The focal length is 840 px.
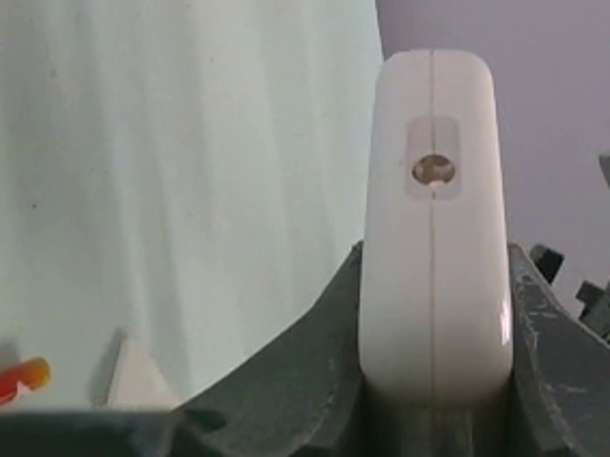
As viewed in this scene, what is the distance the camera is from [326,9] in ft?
2.100

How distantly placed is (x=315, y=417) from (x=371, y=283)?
0.020 meters

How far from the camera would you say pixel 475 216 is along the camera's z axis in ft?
0.336

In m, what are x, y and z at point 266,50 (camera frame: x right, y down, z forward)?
(-0.023, -0.109, 0.518)

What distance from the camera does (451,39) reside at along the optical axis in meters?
0.834

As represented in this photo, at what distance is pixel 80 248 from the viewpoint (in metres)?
0.329

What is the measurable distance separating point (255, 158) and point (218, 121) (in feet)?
0.146

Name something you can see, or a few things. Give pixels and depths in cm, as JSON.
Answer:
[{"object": "remote control", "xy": [436, 186], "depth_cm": 10.6}]

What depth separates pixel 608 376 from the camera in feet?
0.304

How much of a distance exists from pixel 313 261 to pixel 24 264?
28.2cm

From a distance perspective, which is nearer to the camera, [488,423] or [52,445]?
[52,445]

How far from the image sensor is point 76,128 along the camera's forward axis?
333mm

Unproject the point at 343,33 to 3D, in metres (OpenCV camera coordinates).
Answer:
(0.031, -0.159, 0.679)

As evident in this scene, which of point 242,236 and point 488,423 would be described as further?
point 242,236

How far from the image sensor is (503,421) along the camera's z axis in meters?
0.099

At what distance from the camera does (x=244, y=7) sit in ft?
1.611

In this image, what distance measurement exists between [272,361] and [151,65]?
308 millimetres

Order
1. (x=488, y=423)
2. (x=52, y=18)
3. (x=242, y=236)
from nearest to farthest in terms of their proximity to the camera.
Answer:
(x=488, y=423), (x=52, y=18), (x=242, y=236)
